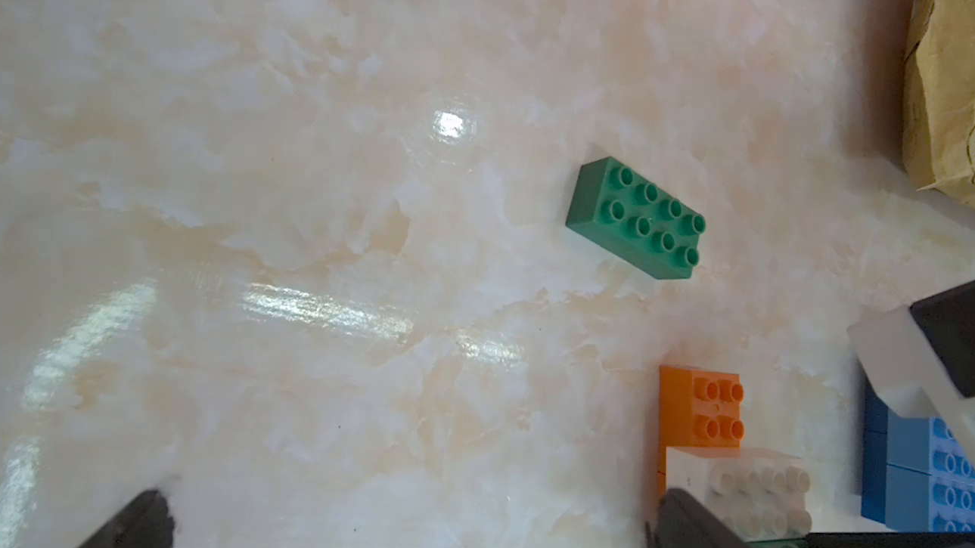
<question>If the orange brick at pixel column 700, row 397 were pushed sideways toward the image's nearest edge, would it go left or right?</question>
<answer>right</answer>
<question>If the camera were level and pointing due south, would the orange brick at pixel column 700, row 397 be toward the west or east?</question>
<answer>west</answer>
